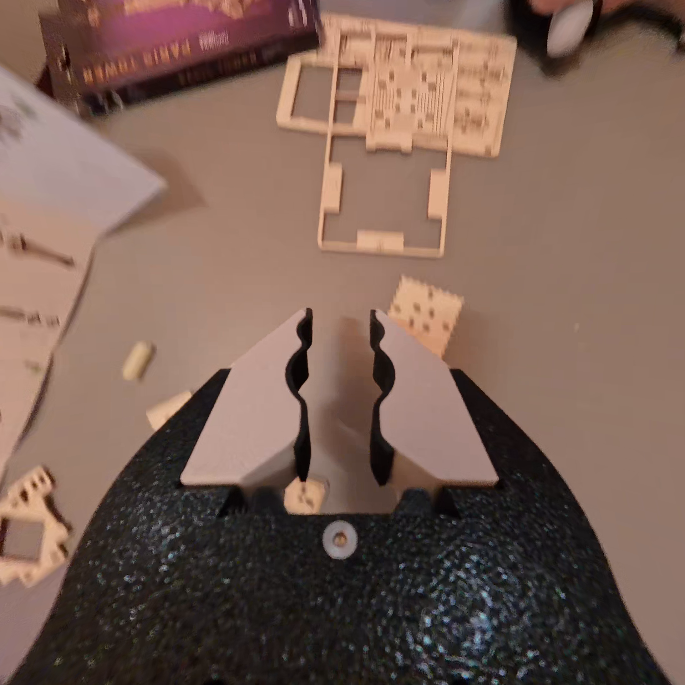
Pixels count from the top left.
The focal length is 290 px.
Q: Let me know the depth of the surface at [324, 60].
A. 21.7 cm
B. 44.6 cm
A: A
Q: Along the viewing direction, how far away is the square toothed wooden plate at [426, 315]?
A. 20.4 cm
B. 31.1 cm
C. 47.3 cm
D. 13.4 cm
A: A
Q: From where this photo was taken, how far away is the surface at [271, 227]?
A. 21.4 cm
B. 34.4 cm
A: A
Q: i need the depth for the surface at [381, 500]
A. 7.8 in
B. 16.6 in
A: A
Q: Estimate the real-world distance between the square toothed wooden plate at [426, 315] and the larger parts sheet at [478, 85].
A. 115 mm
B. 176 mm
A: B
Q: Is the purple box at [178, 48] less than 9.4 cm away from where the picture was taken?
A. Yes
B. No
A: B
